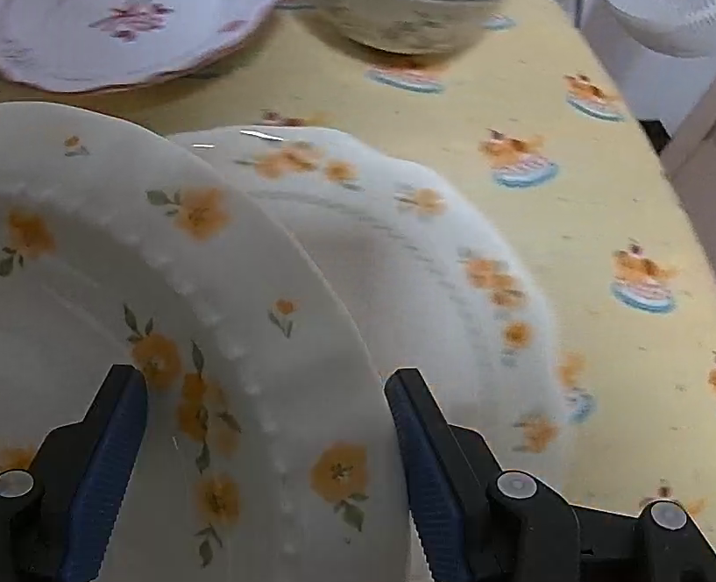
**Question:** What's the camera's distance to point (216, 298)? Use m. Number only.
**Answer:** 0.108

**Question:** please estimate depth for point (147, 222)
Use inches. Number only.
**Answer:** 4.3

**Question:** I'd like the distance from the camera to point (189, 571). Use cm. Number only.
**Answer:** 11.0

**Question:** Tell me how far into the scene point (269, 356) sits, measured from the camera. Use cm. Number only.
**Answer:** 10.6

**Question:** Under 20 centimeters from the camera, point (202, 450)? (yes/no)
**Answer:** yes

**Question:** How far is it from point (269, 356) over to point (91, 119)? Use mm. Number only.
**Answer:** 71

